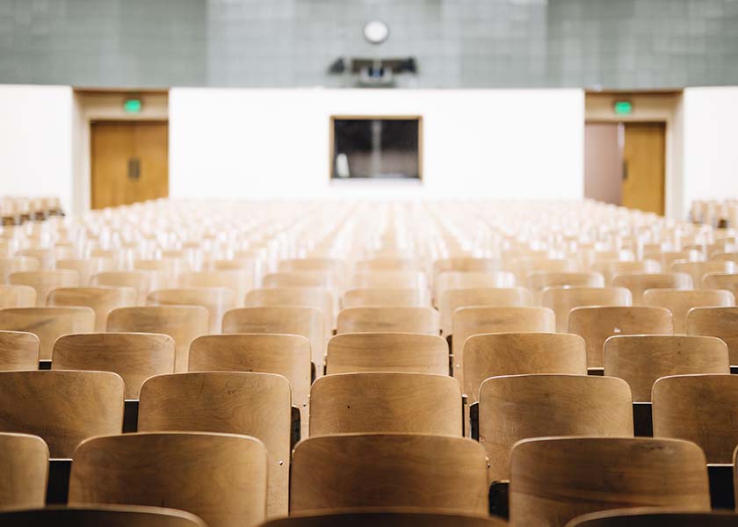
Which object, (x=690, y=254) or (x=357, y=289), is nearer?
(x=357, y=289)

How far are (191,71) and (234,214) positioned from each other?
7.76 metres

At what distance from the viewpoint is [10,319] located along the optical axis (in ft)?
12.9

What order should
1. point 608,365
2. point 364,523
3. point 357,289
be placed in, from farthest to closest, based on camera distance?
1. point 357,289
2. point 608,365
3. point 364,523

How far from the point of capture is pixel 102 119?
20.1m

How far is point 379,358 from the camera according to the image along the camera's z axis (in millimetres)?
3326

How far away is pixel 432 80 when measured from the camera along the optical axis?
731 inches

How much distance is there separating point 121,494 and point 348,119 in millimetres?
17340

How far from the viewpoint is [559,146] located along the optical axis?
18.8 metres

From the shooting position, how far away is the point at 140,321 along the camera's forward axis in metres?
3.94

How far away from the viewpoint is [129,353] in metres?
3.28

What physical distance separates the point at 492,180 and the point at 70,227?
11125mm

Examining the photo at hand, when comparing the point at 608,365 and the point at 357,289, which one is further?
the point at 357,289

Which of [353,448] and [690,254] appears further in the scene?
[690,254]

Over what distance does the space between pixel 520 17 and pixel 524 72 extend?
1179 millimetres

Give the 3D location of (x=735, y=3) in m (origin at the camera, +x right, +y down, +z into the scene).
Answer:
(7.70, -5.45, 18.23)

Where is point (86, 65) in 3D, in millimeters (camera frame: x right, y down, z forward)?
(-6032, -4231, 18562)

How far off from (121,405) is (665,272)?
13.9 feet

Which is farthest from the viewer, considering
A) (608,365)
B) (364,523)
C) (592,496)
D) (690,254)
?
(690,254)

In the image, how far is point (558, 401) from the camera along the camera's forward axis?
8.45ft

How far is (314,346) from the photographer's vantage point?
3.99 meters

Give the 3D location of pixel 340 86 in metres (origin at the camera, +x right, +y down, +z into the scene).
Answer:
(-0.61, -3.78, 18.56)

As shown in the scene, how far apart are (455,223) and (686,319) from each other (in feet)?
24.2
